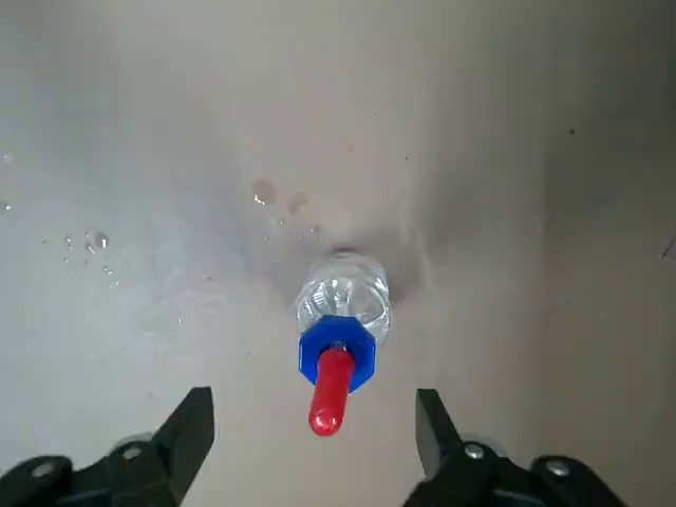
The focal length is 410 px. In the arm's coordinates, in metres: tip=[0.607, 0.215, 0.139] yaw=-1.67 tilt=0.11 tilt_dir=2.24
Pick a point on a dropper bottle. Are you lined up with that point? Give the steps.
Dropper bottle: at (340, 327)
Going straight down, the gripper lands at: (317, 398)
Gap right in the image ≈ 0.006 m
Gap up in the image ≈ 0.017 m
Image right, in the arm's axes = (cos(yaw), sin(yaw)) = (cos(-1.67), sin(-1.67)) = (-0.099, -0.995)
Image up, in the arm's axes = (-sin(yaw), cos(yaw)) = (0.995, -0.099)
Move = gap right * image right + gap up * image up = 0.006 * (-0.099, -0.995) + 0.017 * (0.995, -0.099) = (0.016, -0.008) m
New position = tip + move = (0.607, 0.215) + (0.016, -0.008) = (0.623, 0.207) m
Length of the move = sqrt(0.016^2 + (-0.008)^2) = 0.018 m
Lined up (within 0.02 m)? 0.018 < 0.02, so yes
